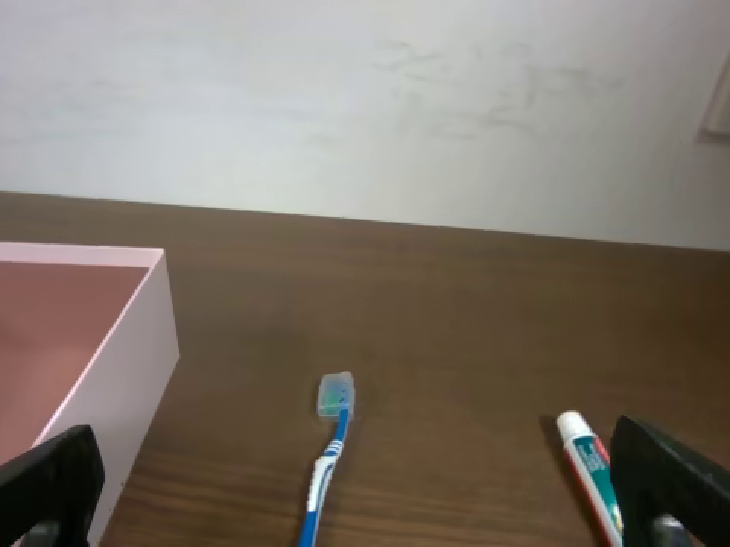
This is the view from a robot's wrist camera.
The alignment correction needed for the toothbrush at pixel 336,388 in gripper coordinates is 0.002 m to the left and 0.142 m down.
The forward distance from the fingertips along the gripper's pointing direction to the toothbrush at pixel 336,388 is 0.204 m.
